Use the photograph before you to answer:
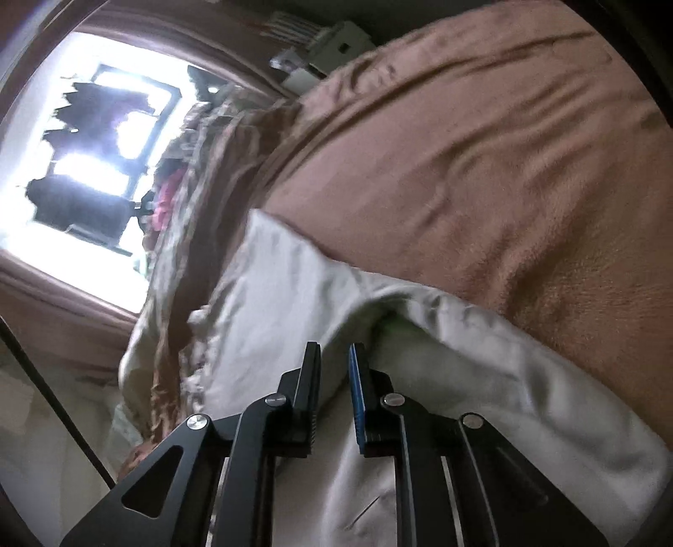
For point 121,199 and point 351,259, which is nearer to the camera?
point 351,259

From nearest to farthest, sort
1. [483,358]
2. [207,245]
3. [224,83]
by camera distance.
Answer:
1. [483,358]
2. [207,245]
3. [224,83]

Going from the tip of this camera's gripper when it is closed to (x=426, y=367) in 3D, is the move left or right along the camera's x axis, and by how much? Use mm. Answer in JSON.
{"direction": "right", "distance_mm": 45}

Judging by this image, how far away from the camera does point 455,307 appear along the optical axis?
115 mm

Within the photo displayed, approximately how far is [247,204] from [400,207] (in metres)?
0.371

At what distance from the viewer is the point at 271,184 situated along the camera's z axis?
408 millimetres

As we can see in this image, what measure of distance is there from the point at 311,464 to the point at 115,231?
1835 mm

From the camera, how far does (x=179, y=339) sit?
601mm

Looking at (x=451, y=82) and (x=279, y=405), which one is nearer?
(x=279, y=405)

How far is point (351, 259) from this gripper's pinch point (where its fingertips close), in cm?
9.4

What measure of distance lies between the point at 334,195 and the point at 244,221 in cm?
26.9

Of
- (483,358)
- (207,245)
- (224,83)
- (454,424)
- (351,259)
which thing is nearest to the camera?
(454,424)

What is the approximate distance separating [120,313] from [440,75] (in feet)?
5.422

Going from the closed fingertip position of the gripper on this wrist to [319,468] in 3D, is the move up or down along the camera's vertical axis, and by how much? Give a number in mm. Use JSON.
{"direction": "down", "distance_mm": 84}

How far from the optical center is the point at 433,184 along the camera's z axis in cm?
15.7

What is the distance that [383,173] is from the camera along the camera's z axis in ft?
0.669

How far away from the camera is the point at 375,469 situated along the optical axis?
117mm

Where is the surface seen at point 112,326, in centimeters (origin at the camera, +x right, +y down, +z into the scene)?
(-126.6, 24.5, 110.5)

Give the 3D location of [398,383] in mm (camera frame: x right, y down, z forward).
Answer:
(33, 52, 126)

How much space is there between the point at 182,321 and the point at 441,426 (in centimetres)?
67.1

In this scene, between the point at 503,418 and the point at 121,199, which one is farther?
the point at 121,199

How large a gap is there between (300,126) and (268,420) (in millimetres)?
457

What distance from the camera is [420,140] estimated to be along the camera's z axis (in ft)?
0.579

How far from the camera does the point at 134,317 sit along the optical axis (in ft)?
3.856

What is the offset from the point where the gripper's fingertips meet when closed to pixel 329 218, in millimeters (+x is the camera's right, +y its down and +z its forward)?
(-5, -100, 121)

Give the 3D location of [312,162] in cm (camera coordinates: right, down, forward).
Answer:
(-2.7, -16.2, 32.5)

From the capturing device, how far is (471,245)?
4.90 inches
